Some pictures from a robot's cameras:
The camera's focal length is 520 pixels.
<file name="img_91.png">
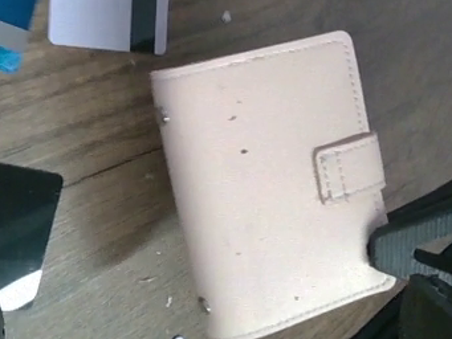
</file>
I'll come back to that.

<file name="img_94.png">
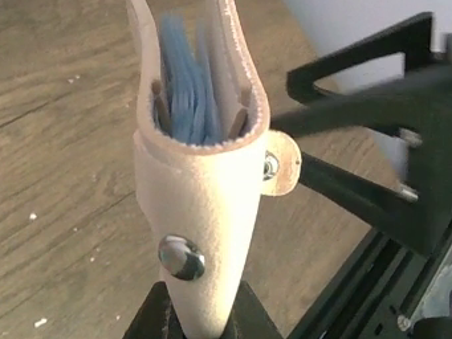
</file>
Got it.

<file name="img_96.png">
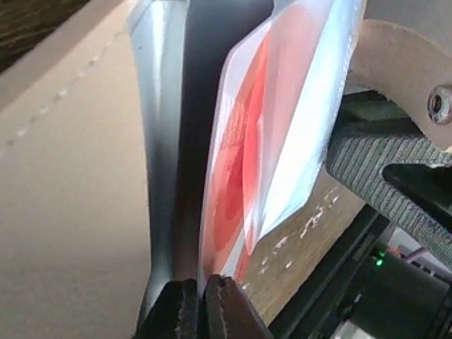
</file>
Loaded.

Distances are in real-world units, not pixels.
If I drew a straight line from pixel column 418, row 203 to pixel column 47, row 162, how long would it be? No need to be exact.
116 mm

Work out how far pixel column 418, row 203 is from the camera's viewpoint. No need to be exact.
151 mm

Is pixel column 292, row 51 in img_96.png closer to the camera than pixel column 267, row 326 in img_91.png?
Yes

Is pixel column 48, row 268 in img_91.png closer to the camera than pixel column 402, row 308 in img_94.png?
Yes

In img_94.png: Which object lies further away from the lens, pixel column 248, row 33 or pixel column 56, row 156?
Pixel column 248, row 33

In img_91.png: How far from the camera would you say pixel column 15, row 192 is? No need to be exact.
192 mm

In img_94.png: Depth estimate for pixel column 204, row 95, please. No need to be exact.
80 mm

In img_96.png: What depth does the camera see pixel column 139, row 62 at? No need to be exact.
71 mm

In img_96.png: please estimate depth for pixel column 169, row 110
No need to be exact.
82 mm

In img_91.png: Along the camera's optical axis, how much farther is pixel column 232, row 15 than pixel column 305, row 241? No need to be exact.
51 mm

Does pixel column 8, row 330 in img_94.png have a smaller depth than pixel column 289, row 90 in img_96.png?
No

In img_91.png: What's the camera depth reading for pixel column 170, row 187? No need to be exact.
240 mm

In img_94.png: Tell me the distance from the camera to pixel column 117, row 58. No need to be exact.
491 mm

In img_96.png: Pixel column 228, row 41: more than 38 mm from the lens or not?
Yes

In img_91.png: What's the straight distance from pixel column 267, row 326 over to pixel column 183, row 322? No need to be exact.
72 mm

